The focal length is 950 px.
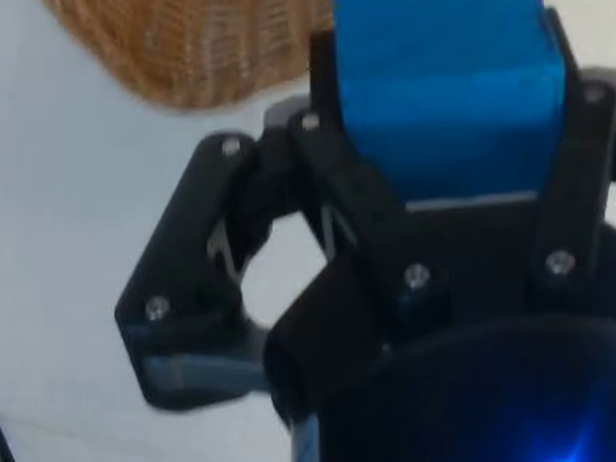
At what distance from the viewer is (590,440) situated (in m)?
0.106

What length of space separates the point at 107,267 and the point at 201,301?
416mm

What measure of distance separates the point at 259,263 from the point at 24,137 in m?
0.148

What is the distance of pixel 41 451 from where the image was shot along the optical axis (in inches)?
27.50

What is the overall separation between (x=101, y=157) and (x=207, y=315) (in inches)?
14.39

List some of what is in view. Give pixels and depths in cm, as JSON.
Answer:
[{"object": "cube", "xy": [447, 77], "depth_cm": 17.5}]

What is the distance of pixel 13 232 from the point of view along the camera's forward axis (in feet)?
1.786

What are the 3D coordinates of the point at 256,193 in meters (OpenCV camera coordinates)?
(-0.010, -0.007, 0.185)

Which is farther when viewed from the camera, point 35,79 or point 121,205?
point 121,205

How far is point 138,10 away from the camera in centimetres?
39.3

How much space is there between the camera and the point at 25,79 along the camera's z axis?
0.470 metres

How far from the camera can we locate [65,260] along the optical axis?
55.8 cm

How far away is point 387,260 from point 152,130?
14.34 inches

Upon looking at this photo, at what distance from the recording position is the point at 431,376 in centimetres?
11.8

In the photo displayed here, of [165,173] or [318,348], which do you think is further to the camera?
[165,173]

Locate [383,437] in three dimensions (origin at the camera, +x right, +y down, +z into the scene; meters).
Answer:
(0.009, 0.025, 0.115)

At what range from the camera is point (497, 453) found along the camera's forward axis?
10.6cm
